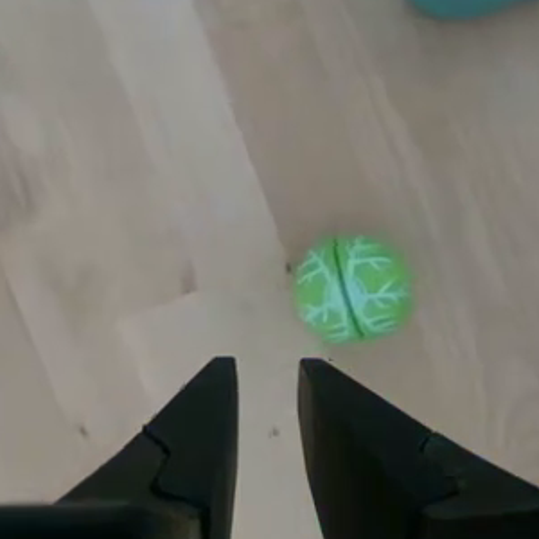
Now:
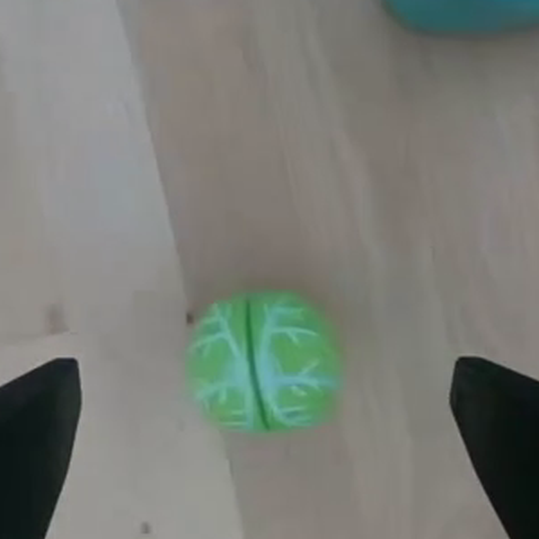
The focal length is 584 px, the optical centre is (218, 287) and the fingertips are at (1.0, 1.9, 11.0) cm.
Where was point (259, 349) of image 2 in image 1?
[347, 277]
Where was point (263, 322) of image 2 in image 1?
[347, 257]
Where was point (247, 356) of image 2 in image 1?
[339, 283]
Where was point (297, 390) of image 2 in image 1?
[379, 303]
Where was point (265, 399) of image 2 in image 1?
[356, 314]
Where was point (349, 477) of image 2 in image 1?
[431, 372]
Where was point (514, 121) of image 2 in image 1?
[524, 76]
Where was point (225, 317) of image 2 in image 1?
[320, 256]
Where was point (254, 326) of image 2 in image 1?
[341, 261]
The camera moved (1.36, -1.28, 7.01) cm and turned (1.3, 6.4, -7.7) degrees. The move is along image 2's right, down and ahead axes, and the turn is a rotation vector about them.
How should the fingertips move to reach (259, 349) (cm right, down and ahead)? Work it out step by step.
Same point in image 1: (347, 277)
Lens distortion: small
With the camera's turn undone = (347, 277) rotated by (-1.3, -6.4, 7.7) degrees = (279, 303)
Disparity in y = 303 - 349 = -46 px
Pixels from centre = 303 - 287 = 16 px
Depth = (focal length * move down - pixels from centre * move ahead) / disparity = (584 * (-1.28) - 16 * 7.01) / (-46) = (-747.52 - 112.16) / (-46) = -859.68 / (-46) = 18.7 cm
Right of the camera = (x - centre x) * depth / focal length = (259 - 218) * 18.7 / 584 = 1.3 cm
Down from the camera = (y - centre y) * depth / focal length = (349 - 287) * 18.7 / 584 = 2.0 cm
From the fingertips = (right, down, depth) - fingertips = (1.3, 2.0, 18.7) - (1.0, 1.9, 11.0) = (0.3, 0.1, 7.7) cm
If I closed now, would that point be between the fingertips? no
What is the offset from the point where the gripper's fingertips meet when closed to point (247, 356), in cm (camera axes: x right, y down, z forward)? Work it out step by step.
Same point in image 1: (339, 283)
Lens distortion: small
With the camera's turn undone = (339, 283) rotated by (-1.3, -6.4, 7.7) degrees = (271, 308)
Disparity in y = 308 - 356 = -48 px
Pixels from centre = 308 - 287 = 21 px
Depth = (focal length * move down - pixels from centre * move ahead) / disparity = (584 * (-1.28) - 21 * 7.01) / (-48) = (-747.52 - 147.21) / (-48) = -894.73 / (-48) = 18.6 cm
Right of the camera = (x - centre x) * depth / focal length = (247 - 218) * 18.6 / 584 = 0.9 cm
Down from the camera = (y - centre y) * depth / focal length = (356 - 287) * 18.6 / 584 = 2.2 cm
From the fingertips = (right, down, depth) - fingertips = (0.9, 2.2, 18.6) - (1.0, 1.9, 11.0) = (-0.1, 0.3, 7.6) cm
If I closed now, would that point be between the fingertips? no
